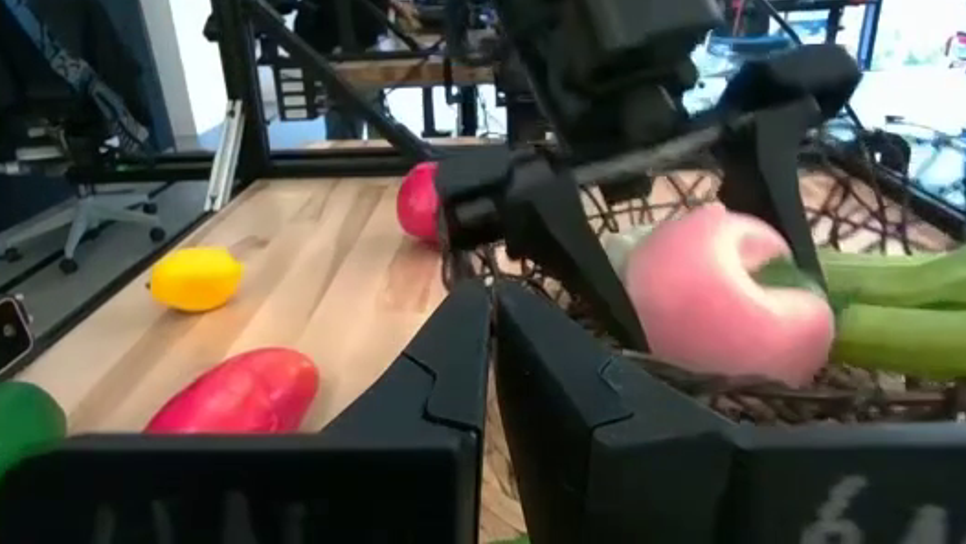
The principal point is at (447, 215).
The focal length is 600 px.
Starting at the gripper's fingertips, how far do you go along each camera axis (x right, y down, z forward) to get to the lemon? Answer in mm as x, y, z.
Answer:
(-205, 31, 356)
